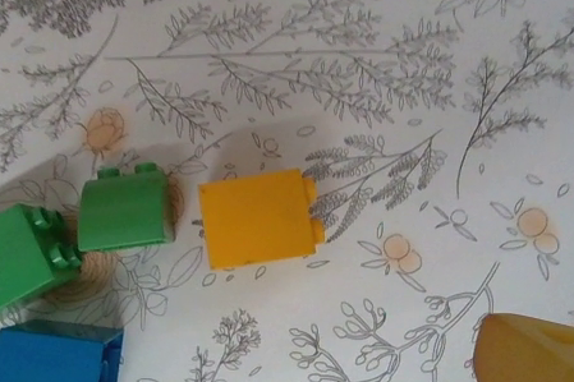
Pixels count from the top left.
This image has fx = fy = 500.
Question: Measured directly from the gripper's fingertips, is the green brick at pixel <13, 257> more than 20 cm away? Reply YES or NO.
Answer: NO

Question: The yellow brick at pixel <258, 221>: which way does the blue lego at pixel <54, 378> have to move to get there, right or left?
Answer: right

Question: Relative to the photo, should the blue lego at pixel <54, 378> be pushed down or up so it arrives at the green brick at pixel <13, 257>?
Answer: up

